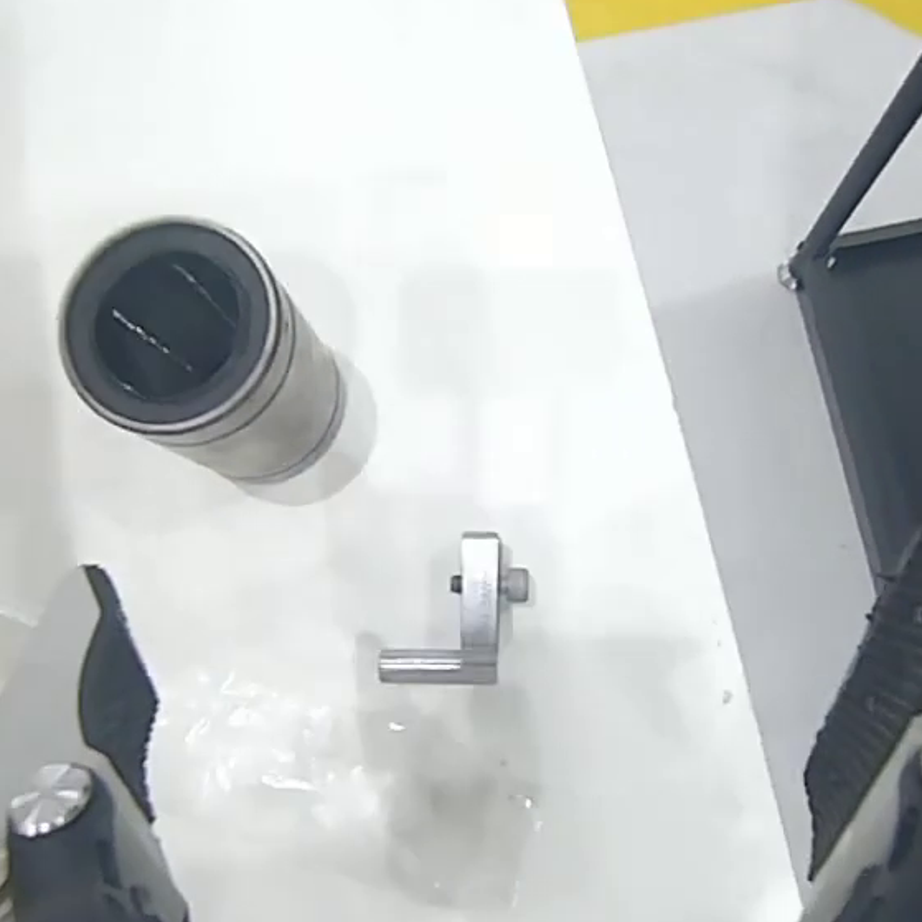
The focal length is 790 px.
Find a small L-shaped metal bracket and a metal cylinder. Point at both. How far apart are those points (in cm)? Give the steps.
Small L-shaped metal bracket: at (482, 578), depth ≈ 21.2 cm
Metal cylinder: at (190, 348), depth ≈ 21.6 cm
Gap across the image ≈ 10.2 cm
Depth gap = 21.6 - 21.2 = 0.4 cm
Total distance = √(gap across the image² + depth gap²) = √(10.2² + 0.4²) = 10.2 cm
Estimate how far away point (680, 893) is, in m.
0.226
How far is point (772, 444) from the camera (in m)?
0.855
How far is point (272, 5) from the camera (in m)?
0.258
